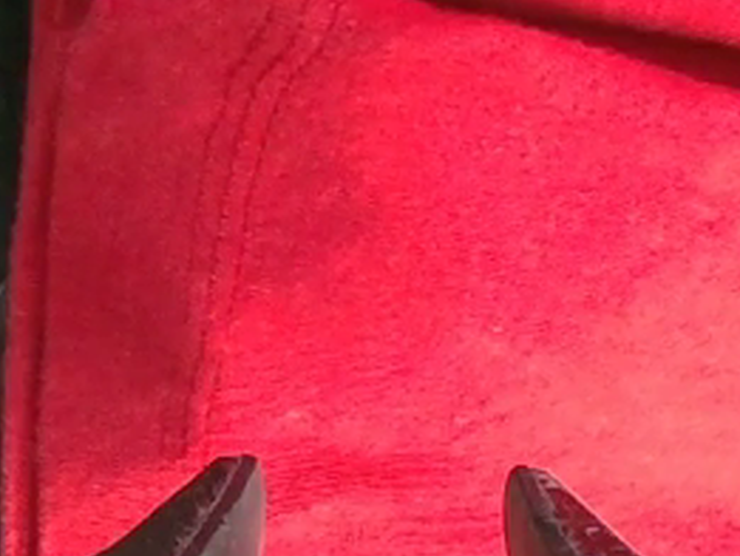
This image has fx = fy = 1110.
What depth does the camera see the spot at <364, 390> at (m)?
0.162 m
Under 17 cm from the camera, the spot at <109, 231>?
Yes
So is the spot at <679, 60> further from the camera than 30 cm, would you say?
No
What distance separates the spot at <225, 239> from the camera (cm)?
13.6 cm
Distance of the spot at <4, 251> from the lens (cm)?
14.0 cm
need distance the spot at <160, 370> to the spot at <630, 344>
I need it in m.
0.076 m
